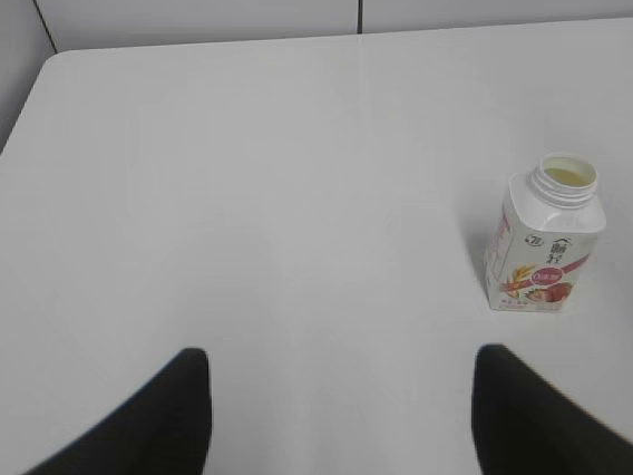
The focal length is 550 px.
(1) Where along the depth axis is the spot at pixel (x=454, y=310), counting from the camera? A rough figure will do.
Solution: 41 centimeters.
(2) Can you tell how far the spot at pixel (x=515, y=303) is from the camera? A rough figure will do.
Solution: 40 centimeters.
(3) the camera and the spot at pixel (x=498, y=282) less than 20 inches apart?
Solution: Yes.
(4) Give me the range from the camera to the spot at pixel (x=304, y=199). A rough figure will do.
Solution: 50 centimeters.
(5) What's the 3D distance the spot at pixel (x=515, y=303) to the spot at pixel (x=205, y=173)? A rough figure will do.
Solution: 31 centimeters.
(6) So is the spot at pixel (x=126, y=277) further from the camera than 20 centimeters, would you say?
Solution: Yes.
